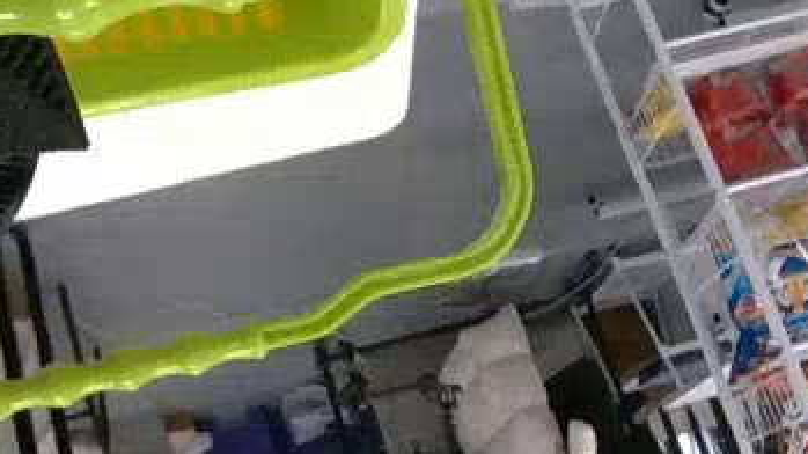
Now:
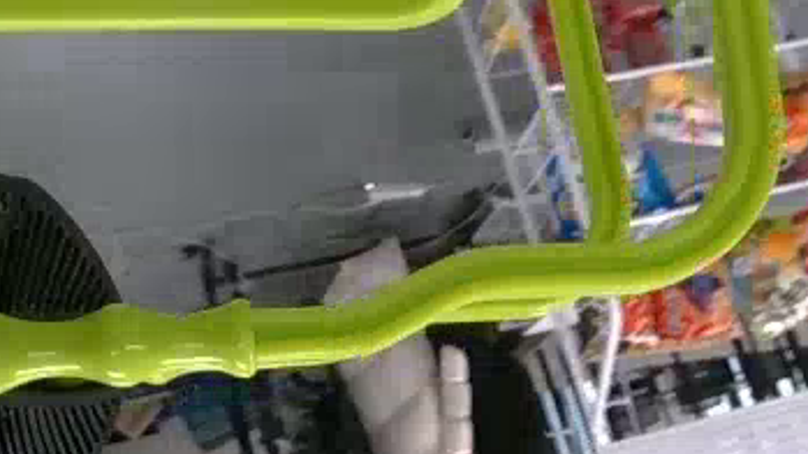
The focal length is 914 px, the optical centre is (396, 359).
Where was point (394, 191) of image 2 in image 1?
[512, 259]
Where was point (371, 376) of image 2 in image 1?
[495, 450]
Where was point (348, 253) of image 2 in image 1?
[463, 322]
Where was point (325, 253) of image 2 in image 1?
[438, 323]
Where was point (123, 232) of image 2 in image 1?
[238, 317]
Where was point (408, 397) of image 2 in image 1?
out of view
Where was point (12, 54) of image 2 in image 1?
hidden
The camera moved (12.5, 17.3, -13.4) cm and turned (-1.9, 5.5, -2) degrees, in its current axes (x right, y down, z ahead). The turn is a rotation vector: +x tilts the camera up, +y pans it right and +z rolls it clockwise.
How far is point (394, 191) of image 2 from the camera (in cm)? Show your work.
In image 1: (512, 259)
Lens distortion: small
Corrected for the turn = (512, 259) rotated by (1.9, -5.5, 2) degrees = (428, 232)
Disparity in y = 232 - 191 = 41 px
Pixels from centre = 232 - 359 = -127 px
Depth = (focal length * move down - pixels from centre * move ahead) / disparity = (914 * 17.3 - (-127) * (-13.4)) / 41 = (15812.2 - 1701.8) / 41 = 14110.4 / 41 = 344.2 cm
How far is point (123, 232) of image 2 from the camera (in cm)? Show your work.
In image 1: (238, 317)
Lens distortion: small
Corrected for the turn = (238, 317) rotated by (1.9, -5.5, 2) degrees = (148, 278)
Disparity in y = 278 - 232 = 46 px
Pixels from centre = 278 - 359 = -81 px
Depth = (focal length * move down - pixels from centre * move ahead) / disparity = (914 * 17.3 - (-81) * (-13.4)) / 46 = (15812.2 - 1085.4) / 46 = 14726.8 / 46 = 320.1 cm
